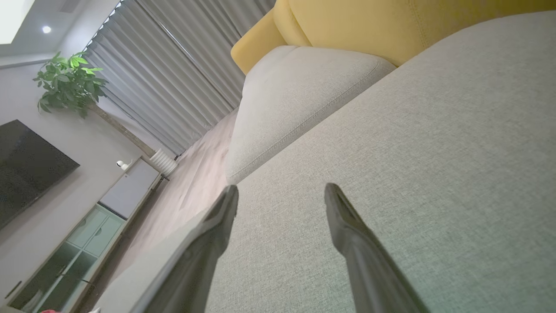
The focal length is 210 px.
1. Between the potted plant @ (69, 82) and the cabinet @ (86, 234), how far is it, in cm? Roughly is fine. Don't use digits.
Two hundred two centimetres
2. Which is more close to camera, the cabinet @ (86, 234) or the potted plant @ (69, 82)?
The cabinet
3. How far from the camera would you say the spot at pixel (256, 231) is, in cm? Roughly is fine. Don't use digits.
Twenty-seven centimetres
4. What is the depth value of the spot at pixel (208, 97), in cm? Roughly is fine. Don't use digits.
Three hundred fifty-six centimetres
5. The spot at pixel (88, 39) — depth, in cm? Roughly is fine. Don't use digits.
Three hundred centimetres
